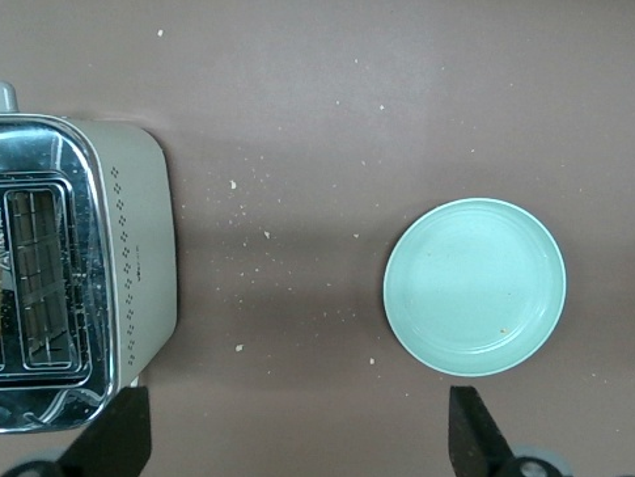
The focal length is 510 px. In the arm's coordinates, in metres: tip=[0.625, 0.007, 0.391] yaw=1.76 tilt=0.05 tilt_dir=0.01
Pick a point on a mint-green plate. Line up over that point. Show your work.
Mint-green plate: at (475, 281)
Where the gripper would land: (327, 210)
Error right in the image ≈ 0.164 m
Error up in the image ≈ -0.080 m
Image right, in the arm's axes = (cos(yaw), sin(yaw)) = (cos(1.76), sin(1.76)) = (-0.188, 0.982)
Image up, in the arm's axes = (-sin(yaw), cos(yaw)) = (-0.982, -0.188)
Move = error right × image right + error up × image up = 0.164 × (-0.188, 0.982) + (-0.080) × (-0.982, -0.188) = (0.048, 0.176) m
New position = tip + move = (0.625, 0.007) + (0.048, 0.176) = (0.673, 0.183) m
Length of the move = √(0.048² + 0.176²) = 0.182 m
Lined up before moving (within 0.02 m)? 0.182 ≥ 0.02, so no
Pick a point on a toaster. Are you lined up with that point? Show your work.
Toaster: at (73, 191)
Where the gripper would land: (327, 210)
Error right in the image ≈ -0.182 m
Error up in the image ≈ 0.045 m
Image right, in the arm's axes = (cos(yaw), sin(yaw)) = (cos(1.76), sin(1.76)) = (-0.188, 0.982)
Image up, in the arm's axes = (-sin(yaw), cos(yaw)) = (-0.982, -0.188)
Move = error right × image right + error up × image up = -0.182 × (-0.188, 0.982) + 0.045 × (-0.982, -0.188) = (-0.010, -0.187) m
New position = tip + move = (0.625, 0.007) + (-0.010, -0.187) = (0.615, -0.180) m
Length of the move = √((-0.010)² + (-0.187)²) = 0.187 m
Lined up (within 0.02 m)? 0.187 ≥ 0.02, so no
